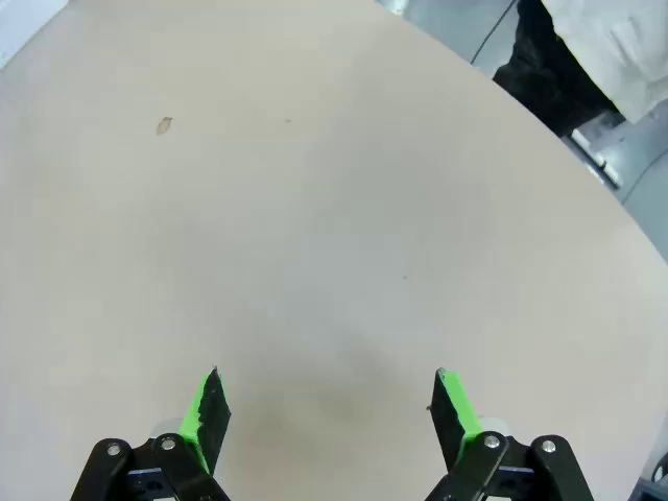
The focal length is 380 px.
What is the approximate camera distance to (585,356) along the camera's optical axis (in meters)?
0.280

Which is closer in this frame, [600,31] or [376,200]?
[376,200]

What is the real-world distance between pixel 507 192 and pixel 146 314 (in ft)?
0.964

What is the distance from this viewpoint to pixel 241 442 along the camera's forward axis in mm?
226

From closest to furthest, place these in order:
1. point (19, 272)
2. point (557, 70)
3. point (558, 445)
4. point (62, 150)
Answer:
point (558, 445)
point (19, 272)
point (62, 150)
point (557, 70)

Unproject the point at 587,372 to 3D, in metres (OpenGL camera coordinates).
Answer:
(0.225, -0.096, -0.278)

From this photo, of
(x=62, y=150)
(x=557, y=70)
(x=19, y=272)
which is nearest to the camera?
(x=19, y=272)

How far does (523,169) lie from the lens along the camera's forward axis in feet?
0.993

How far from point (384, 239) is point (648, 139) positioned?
2.015 meters

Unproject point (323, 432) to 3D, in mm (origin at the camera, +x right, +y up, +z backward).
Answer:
(-8, -111, -236)

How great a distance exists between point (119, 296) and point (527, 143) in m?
0.361

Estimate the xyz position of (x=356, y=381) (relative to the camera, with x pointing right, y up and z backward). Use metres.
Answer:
(0.014, -0.078, -0.246)

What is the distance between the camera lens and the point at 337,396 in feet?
0.794

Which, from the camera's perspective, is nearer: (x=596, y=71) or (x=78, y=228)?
(x=78, y=228)

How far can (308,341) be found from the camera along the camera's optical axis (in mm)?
245

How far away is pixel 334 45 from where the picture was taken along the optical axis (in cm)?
29.4

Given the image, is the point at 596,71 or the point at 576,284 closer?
the point at 576,284

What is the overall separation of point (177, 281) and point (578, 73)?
65.0cm

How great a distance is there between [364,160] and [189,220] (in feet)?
0.441

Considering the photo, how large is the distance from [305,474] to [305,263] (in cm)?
14.4

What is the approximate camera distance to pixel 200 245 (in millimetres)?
245

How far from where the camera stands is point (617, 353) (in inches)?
11.34

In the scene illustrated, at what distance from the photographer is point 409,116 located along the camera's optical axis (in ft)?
0.957
